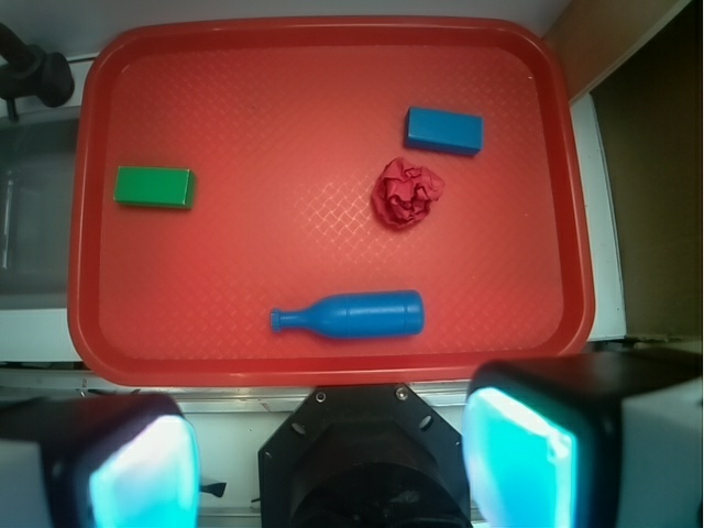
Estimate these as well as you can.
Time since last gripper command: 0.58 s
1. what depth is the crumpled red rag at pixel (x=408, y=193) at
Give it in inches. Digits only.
10.3
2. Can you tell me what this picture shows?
It shows a red tray holding a green block, a blue block, a crumpled red item and a blue bottle, with dark gripper parts and bright bluish glows along the bottom edge.
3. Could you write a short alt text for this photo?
Two blocks, a blue bottle and a crumpled red item lie spread out on a red tray, seen from above.
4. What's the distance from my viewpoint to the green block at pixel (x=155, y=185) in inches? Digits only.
11.0
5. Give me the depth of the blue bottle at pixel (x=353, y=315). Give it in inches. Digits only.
10.3
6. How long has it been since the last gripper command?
0.58 seconds
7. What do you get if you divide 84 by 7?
Dividing 84 by 7 gives 12.
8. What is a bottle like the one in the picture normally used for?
A bottle is normally used for holding and pouring liquids.
